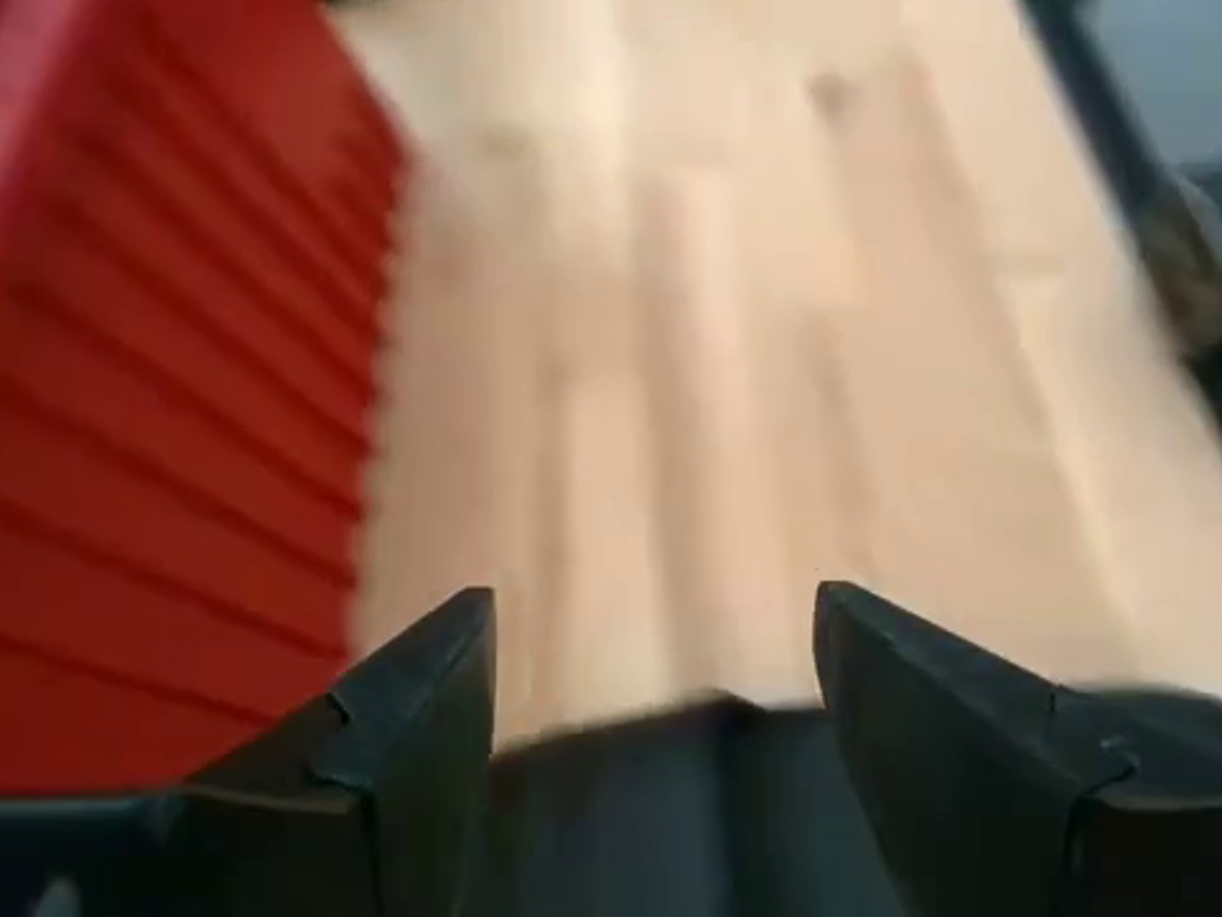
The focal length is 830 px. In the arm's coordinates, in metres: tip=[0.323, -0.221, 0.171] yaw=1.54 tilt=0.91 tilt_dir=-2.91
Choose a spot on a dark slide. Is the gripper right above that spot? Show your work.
Dark slide: at (645, 790)
Spot straight below the gripper: (781, 782)
Error right in the picture: about -0.038 m
Error up in the picture: about -0.002 m
Picture right, in the arm's axes = (cos(yaw), sin(yaw)) = (cos(1.54), sin(1.54)) = (0.031, 1.000)
Picture up, in the arm's axes = (-sin(yaw), cos(yaw)) = (-1.000, 0.031)
Move = error right * picture right + error up * picture up = -0.038 * (0.031, 1.000) + (-0.002) * (-1.000, 0.031) = (0.001, -0.038) m
Goal = tip + move = (0.323, -0.221) + (0.001, -0.038) = (0.324, -0.259) m
Length of the move = sqrt(0.001^2 + (-0.038)^2) = 0.038 m
Lined up (within 0.02 m)? 0.038 >= 0.02, so no
